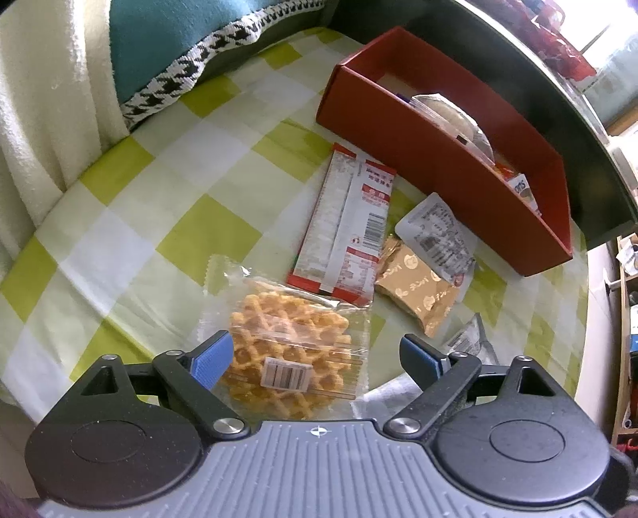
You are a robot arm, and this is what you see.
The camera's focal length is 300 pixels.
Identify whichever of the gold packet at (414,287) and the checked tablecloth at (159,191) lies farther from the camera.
gold packet
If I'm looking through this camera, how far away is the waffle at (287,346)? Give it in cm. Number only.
16.6
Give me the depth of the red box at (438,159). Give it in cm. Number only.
22.8
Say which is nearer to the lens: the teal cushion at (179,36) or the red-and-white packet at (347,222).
teal cushion
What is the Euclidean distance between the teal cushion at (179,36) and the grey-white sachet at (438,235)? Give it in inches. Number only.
10.0
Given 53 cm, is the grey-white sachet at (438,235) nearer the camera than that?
yes
